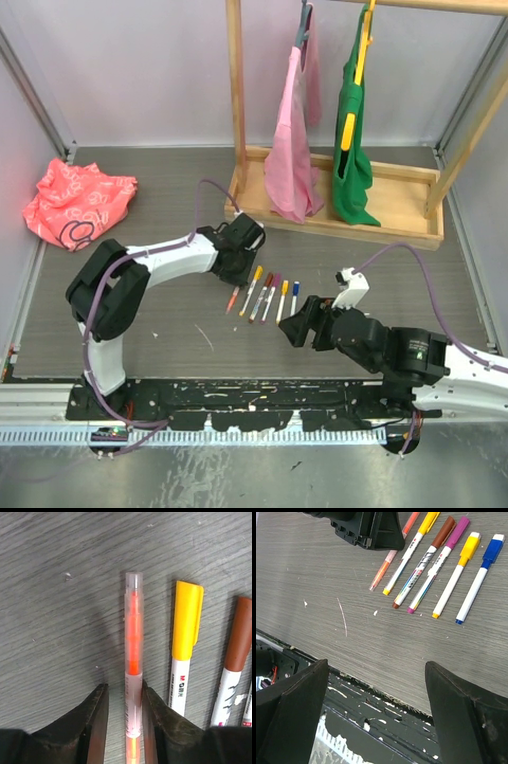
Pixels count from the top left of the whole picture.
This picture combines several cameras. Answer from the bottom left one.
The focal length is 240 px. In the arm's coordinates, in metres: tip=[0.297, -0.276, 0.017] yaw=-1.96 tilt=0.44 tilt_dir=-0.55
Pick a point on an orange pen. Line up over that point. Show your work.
Orange pen: at (133, 630)
Where the gripper would land: (123, 689)
Gap right in the picture ≈ 0.005 m
Gap up in the picture ≈ 0.041 m
Picture right, in the arm's axes = (cos(yaw), sin(yaw)) = (cos(-1.96), sin(-1.96)) = (-0.379, -0.925)
Picture up, in the arm's axes = (-sin(yaw), cos(yaw)) = (0.925, -0.379)
Move = gap right × picture right + gap up × picture up = 0.005 × (-0.379, -0.925) + 0.041 × (0.925, -0.379) = (0.036, -0.020) m
Goal = tip + move = (0.297, -0.276) + (0.036, -0.020) = (0.333, -0.296) m
Distance to move = √(0.036² + (-0.020)²) = 0.041 m
Already lined up (within 0.02 m)? 0.041 ≥ 0.02, so no
